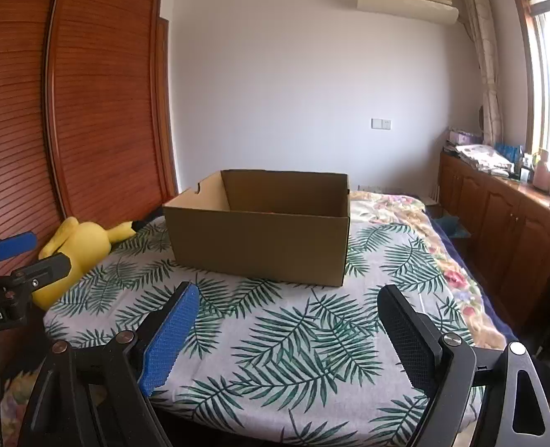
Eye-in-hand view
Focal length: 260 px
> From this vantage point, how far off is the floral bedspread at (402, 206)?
129.2 cm.
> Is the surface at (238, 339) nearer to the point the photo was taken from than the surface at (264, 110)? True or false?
True.
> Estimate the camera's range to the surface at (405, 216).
118.3 cm.
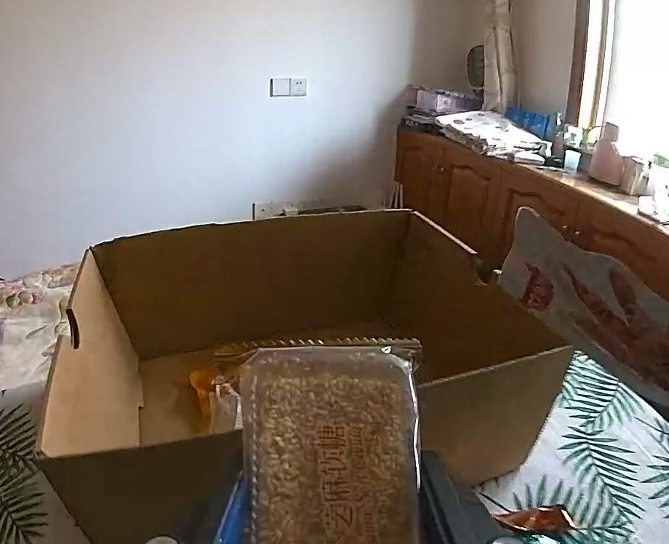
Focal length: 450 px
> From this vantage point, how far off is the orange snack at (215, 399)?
33.4 cm.
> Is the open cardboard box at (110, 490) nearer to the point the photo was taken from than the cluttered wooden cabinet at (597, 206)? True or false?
True.
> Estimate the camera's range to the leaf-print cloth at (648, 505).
25.5 cm.
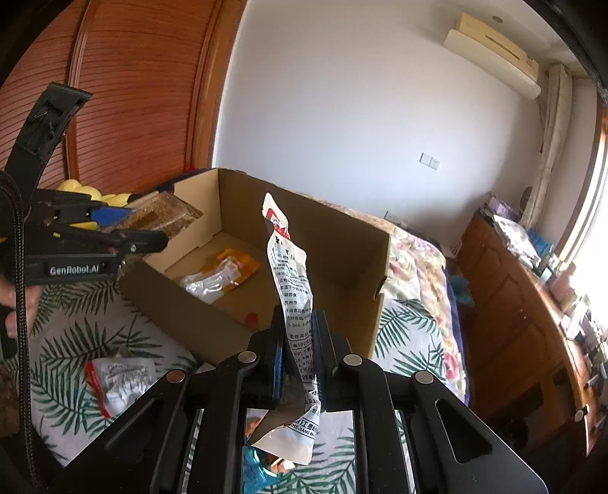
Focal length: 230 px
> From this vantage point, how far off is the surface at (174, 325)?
20.8 cm.
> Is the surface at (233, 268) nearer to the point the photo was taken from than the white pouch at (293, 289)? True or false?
False.
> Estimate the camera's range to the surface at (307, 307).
11.1 cm.
